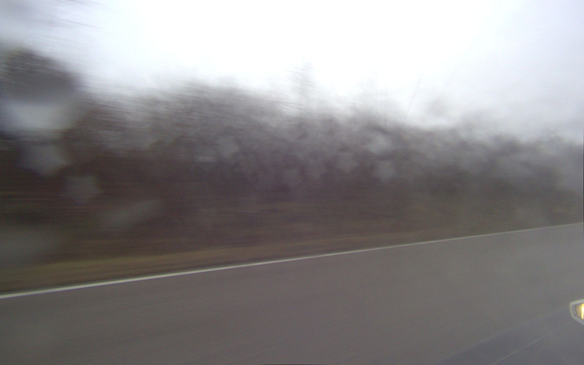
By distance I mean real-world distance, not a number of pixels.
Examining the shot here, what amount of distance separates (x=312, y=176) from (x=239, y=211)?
10.2 feet

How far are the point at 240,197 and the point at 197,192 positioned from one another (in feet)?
4.62

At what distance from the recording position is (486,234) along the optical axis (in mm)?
9401

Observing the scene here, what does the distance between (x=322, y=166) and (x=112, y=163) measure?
7.97 m

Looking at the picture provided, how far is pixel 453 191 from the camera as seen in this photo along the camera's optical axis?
16.7 meters

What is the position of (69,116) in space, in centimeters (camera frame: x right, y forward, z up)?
(-623, 831, 182)

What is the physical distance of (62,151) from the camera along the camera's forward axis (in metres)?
8.17

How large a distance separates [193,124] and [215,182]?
79.7 inches

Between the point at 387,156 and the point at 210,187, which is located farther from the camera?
the point at 387,156

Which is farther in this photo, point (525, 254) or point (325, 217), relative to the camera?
point (325, 217)

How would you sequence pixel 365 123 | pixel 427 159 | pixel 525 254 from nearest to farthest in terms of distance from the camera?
pixel 525 254, pixel 365 123, pixel 427 159

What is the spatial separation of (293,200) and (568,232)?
9.18m

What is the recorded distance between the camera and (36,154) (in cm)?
780

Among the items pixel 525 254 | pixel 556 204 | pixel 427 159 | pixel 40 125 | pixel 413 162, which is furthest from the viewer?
pixel 556 204

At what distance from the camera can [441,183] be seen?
1712 cm

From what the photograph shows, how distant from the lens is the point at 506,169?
63.6 feet

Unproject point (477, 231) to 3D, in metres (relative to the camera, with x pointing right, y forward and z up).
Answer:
(6.14, 10.01, -1.48)

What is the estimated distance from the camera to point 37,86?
831 cm

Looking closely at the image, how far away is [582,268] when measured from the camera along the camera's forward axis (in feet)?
18.3

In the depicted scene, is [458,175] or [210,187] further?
[458,175]

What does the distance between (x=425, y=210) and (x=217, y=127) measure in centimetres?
979

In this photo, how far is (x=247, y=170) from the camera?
11088mm

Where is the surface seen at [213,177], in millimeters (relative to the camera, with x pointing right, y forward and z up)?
(-2776, 10336, 230)
